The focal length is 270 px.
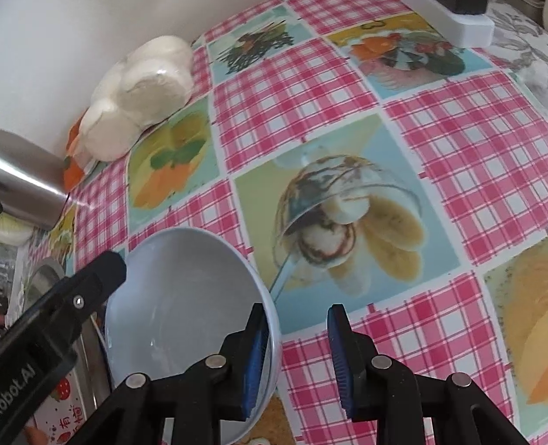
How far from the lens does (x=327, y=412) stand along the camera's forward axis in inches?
4.76

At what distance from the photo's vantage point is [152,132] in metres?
0.269

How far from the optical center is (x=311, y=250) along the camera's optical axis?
0.156 m

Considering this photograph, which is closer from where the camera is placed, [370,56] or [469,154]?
[469,154]

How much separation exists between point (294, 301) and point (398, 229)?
7.3 centimetres

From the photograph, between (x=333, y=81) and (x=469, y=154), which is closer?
(x=469, y=154)

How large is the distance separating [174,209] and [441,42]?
0.282 m

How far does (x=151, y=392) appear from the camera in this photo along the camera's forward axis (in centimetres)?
6.3

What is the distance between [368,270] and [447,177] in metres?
0.076

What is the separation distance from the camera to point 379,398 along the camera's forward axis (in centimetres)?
6.0

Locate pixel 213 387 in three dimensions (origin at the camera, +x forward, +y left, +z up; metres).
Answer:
(0.065, 0.018, -0.047)

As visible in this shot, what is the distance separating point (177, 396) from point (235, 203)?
0.465ft

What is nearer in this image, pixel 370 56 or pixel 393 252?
pixel 393 252

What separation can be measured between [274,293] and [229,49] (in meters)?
0.291

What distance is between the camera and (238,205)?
188mm

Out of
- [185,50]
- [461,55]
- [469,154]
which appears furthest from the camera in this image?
[185,50]

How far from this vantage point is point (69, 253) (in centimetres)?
28.5

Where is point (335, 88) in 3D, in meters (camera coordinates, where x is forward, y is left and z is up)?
(0.186, -0.046, 0.105)

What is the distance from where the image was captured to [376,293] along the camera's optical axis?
0.437ft

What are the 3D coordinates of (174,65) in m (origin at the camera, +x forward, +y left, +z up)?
(0.221, 0.101, 0.157)

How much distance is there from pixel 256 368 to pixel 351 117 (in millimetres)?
166

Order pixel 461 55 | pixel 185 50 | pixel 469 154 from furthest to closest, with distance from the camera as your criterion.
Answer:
pixel 185 50
pixel 461 55
pixel 469 154

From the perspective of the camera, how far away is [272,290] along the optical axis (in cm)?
15.8
